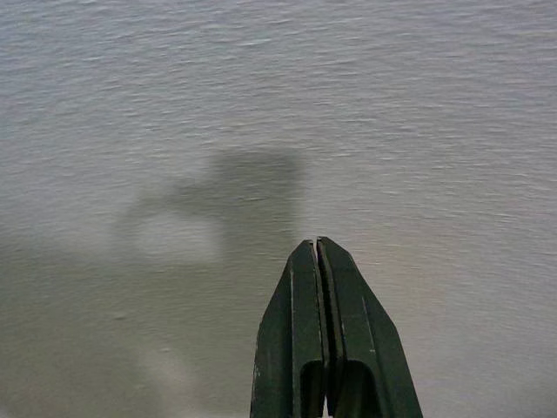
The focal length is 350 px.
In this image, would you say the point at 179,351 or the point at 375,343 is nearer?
the point at 375,343

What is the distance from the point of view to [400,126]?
132mm

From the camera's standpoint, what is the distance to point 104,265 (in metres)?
0.183

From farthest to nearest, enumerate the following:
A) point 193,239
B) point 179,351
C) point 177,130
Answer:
1. point 179,351
2. point 193,239
3. point 177,130

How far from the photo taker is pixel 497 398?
0.236 meters

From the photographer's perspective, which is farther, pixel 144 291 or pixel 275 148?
pixel 144 291

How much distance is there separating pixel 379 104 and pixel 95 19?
100mm

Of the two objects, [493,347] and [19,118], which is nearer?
[19,118]

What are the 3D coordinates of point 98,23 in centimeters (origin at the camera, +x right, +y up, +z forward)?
(-5.9, 5.9, 11.5)

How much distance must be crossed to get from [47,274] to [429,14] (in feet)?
0.697

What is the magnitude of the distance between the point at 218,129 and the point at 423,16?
0.079 meters

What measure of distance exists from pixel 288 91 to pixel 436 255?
10.7 centimetres

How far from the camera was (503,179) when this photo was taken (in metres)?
0.144

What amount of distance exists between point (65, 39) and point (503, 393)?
0.306m

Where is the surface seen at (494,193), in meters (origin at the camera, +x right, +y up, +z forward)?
(0.091, 0.005, 0.148)

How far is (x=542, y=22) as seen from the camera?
11.2 cm

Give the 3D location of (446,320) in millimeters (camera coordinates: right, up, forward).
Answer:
(92, -64, 193)

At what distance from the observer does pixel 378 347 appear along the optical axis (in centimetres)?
6.8

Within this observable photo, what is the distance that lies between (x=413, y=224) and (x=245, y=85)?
0.314ft

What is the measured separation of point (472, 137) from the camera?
13.3cm

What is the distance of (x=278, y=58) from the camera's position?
12.0cm

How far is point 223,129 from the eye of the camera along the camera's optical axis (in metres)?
0.135

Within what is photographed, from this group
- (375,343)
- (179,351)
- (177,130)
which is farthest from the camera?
(179,351)
